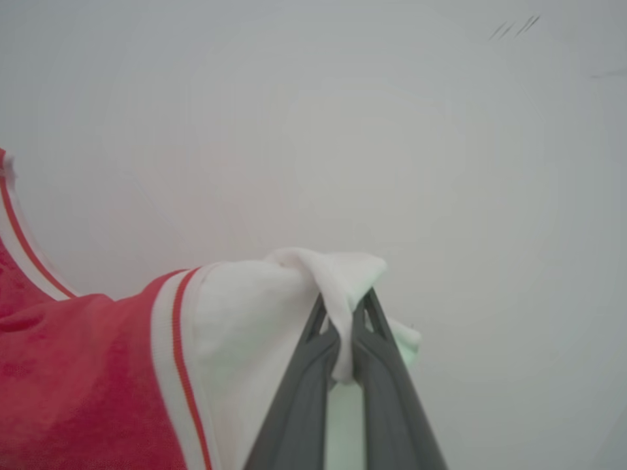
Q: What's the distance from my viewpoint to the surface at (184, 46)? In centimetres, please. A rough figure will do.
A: 37 cm
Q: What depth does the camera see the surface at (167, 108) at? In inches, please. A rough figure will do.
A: 15 in
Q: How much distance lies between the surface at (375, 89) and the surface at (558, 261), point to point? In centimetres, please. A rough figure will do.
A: 24 cm
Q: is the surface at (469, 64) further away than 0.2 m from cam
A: yes
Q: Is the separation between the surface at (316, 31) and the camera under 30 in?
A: yes
